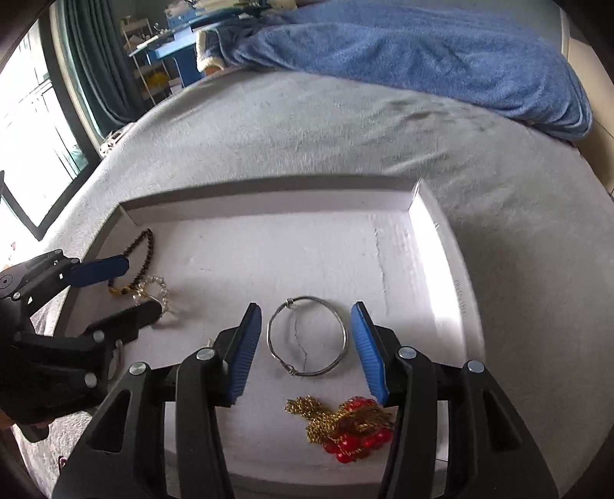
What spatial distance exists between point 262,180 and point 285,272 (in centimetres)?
7.2

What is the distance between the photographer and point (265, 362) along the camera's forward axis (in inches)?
4.96

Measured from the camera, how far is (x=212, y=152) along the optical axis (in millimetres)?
288

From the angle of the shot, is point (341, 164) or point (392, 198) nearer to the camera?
point (392, 198)

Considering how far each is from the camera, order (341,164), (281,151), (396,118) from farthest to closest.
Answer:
(396,118)
(281,151)
(341,164)

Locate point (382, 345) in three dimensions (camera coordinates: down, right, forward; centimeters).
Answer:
(3.6, 3.0, 8.3)

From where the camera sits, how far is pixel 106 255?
0.175 m

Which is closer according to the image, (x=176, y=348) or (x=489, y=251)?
(x=176, y=348)

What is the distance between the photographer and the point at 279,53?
555 mm

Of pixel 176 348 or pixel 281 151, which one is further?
pixel 281 151

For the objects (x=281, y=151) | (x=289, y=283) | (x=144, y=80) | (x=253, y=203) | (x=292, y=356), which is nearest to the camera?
(x=292, y=356)

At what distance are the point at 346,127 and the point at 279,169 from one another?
0.408ft

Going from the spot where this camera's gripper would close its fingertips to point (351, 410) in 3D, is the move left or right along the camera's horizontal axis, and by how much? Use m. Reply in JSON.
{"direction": "right", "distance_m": 0.021}

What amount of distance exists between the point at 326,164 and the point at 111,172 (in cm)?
38.8

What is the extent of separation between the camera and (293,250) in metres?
0.171

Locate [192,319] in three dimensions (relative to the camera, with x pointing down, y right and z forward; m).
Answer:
(0.047, -0.077, 0.146)

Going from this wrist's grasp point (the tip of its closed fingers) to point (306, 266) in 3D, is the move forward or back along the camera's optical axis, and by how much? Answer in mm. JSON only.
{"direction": "forward", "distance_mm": 33}

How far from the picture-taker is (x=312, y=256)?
0.166 metres

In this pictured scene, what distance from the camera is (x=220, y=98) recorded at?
46.2 cm

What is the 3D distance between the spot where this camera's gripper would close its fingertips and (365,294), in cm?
4.2

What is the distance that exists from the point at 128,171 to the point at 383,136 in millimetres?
404

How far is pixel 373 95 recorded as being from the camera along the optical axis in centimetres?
39.3

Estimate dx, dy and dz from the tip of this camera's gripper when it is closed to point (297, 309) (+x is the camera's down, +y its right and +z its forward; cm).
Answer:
(-0.1, -0.5, 1.5)

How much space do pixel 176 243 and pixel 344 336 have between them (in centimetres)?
16.0

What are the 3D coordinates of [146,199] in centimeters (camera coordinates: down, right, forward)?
(-5.1, -15.3, 18.9)

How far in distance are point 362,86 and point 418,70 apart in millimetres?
202

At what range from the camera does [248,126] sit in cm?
32.5
